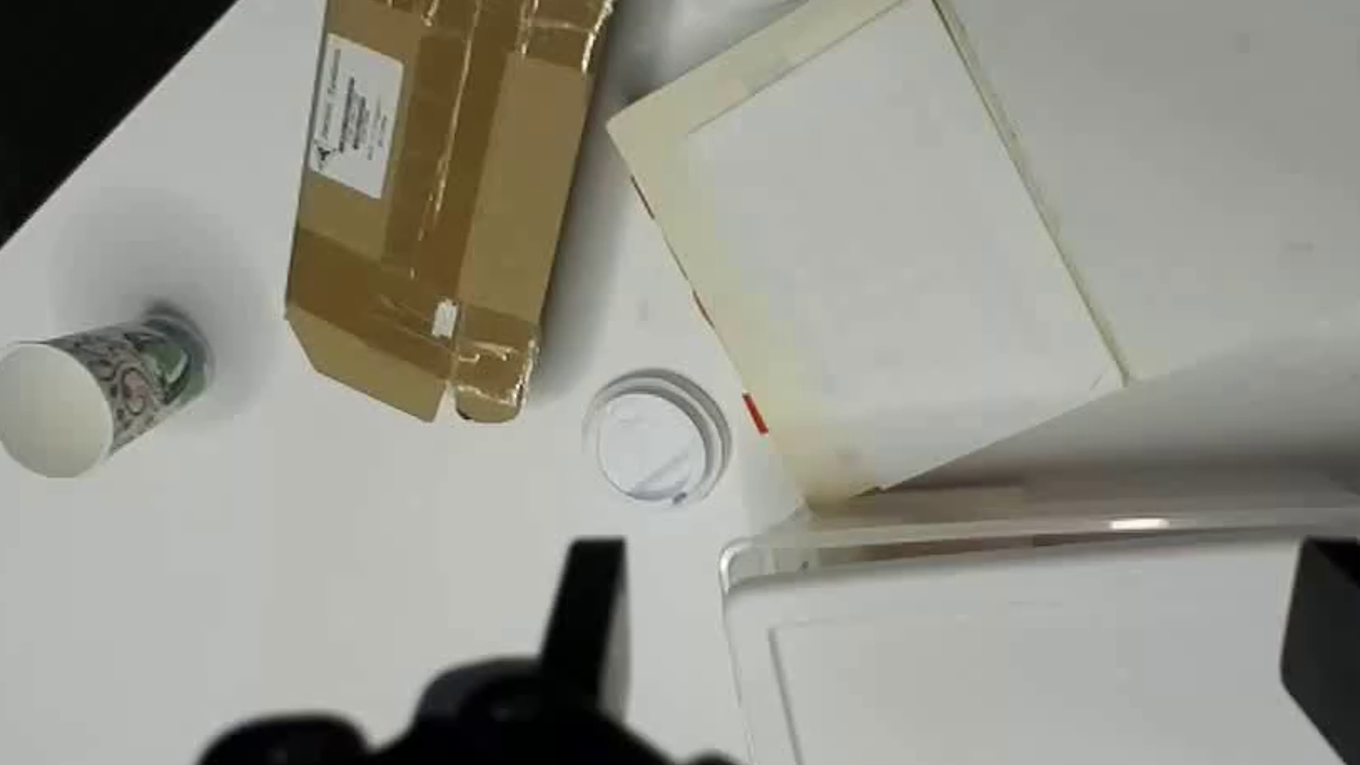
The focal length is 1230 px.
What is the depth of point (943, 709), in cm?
60.9
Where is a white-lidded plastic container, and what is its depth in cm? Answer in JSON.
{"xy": [1066, 692], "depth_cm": 59.0}
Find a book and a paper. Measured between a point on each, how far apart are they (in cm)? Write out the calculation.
Book: pixel (1217, 91), depth ≈ 55.3 cm
Paper: pixel (899, 216), depth ≈ 60.8 cm
Gap across the image ≈ 14.3 cm
Depth gap = 60.8 - 55.3 = 5.5 cm
Total distance = √(gap across the image² + depth gap²) = √(14.3² + 5.5²) = 15.3 cm
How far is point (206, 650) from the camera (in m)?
0.88
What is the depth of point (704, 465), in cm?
71.3
